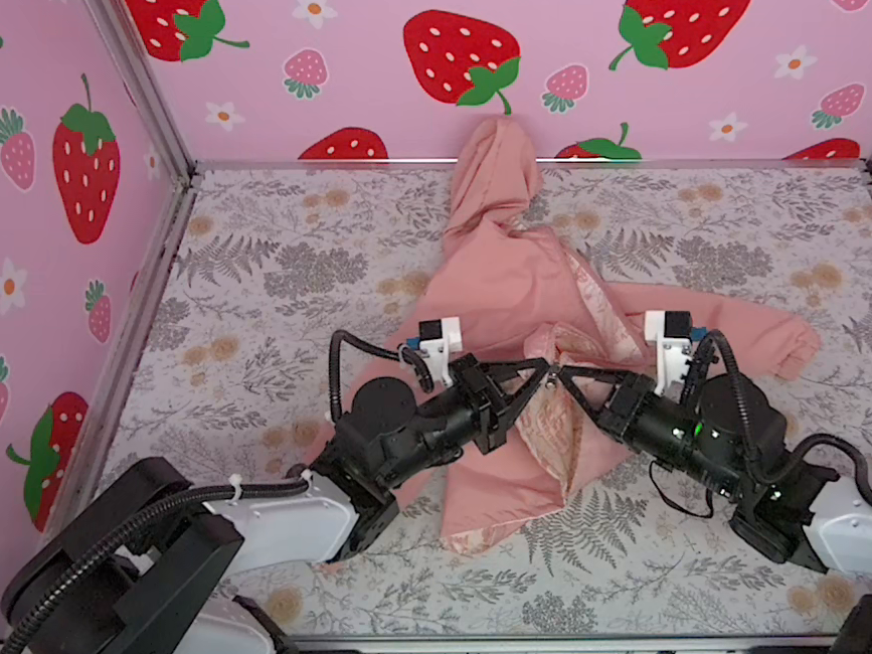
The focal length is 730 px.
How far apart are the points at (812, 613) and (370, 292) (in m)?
0.687
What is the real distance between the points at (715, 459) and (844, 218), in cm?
68.0
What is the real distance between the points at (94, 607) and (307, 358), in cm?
57.5
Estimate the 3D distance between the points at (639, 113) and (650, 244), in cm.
22.2
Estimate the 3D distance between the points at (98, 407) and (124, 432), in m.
0.096
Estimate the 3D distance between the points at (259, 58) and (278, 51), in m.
0.031
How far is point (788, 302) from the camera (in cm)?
106.8
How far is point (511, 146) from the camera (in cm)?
108.7
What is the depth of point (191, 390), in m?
0.984
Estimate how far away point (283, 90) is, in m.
1.161
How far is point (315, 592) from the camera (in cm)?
82.2
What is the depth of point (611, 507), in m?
0.879
